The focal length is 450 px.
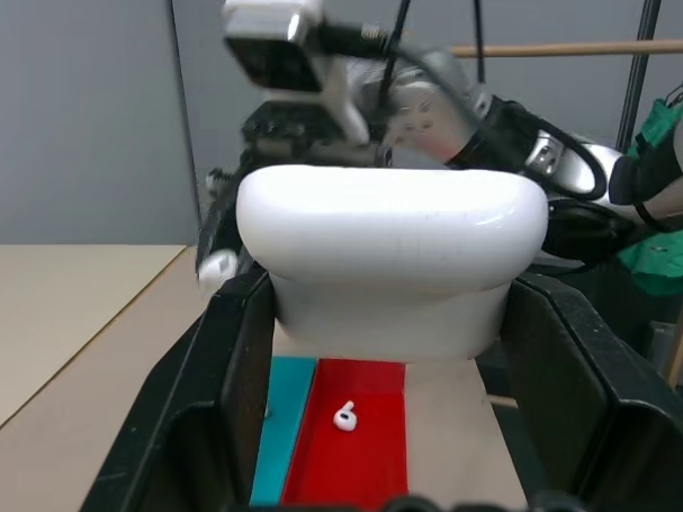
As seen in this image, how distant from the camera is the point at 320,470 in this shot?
292 mm

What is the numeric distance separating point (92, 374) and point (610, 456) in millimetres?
449

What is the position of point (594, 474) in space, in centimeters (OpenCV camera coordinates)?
(3.7, 3.2, 6.4)

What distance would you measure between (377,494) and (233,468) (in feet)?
0.788

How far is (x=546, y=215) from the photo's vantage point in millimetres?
76

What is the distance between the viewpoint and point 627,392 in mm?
59

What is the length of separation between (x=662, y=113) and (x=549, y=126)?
2.433 ft

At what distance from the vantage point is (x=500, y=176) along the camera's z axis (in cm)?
7.8

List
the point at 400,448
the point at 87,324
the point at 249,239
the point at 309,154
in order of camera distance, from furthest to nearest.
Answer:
the point at 87,324, the point at 400,448, the point at 309,154, the point at 249,239

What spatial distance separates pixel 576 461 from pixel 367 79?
0.239 m

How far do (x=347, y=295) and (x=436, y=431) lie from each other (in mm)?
271

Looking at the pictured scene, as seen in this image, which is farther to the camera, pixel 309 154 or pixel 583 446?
pixel 309 154

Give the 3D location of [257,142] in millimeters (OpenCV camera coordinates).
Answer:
(-42, -56, 219)

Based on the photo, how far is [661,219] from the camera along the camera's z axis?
1.009 feet

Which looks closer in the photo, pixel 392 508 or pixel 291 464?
pixel 392 508

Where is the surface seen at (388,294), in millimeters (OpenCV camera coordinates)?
(9, 8, 89)

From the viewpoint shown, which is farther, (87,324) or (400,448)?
(87,324)

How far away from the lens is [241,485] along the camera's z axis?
0.068 meters

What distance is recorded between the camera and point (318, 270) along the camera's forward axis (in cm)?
7.9

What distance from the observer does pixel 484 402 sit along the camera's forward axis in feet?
1.140

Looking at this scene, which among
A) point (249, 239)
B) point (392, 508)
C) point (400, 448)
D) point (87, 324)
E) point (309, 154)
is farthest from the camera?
point (87, 324)

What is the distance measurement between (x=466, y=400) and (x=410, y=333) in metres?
0.289

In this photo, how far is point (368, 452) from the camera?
0.305 metres
